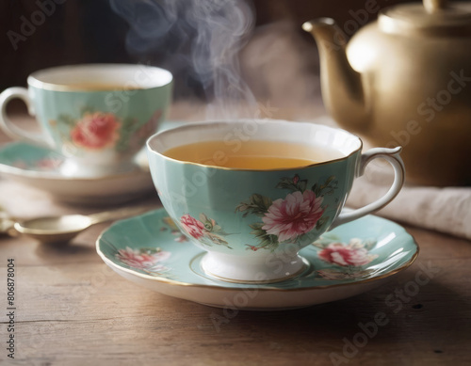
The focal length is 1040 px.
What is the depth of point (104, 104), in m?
0.61
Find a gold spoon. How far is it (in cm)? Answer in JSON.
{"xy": [70, 224], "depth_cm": 57.0}
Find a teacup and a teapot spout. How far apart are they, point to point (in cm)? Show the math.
Teacup: pixel (262, 197), depth ~ 45.7 cm
Teapot spout: pixel (338, 76), depth ~ 61.7 cm
Offset in the image plane ~ 8.5 cm
Depth offset = 61.7 - 45.7 = 16.0 cm
Total distance = sqrt(offset in the image plane**2 + depth offset**2) = sqrt(8.5**2 + 16.0**2) = 18.1 cm
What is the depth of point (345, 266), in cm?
49.9
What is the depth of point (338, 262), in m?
0.50
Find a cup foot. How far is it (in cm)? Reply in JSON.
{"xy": [251, 268], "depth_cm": 48.0}
